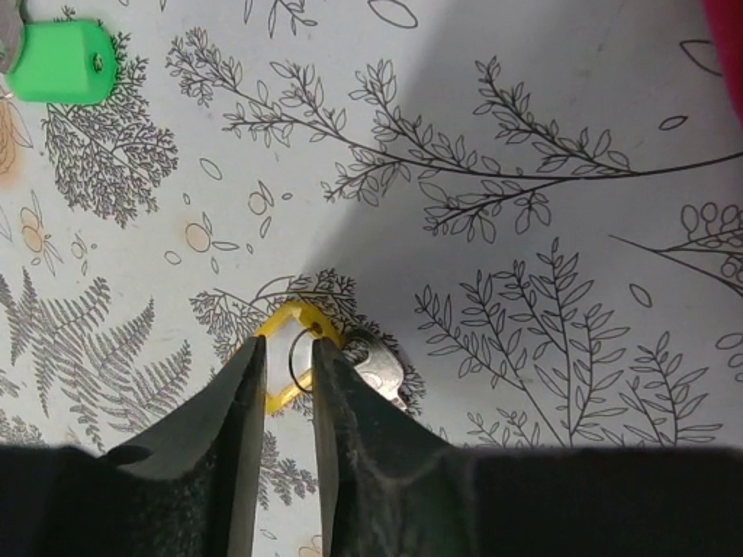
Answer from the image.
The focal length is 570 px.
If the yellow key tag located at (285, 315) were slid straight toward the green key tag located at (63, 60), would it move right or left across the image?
left
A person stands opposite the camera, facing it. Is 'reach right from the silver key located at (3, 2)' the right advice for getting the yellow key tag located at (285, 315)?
no
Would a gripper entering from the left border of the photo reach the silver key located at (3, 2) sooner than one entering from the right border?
yes
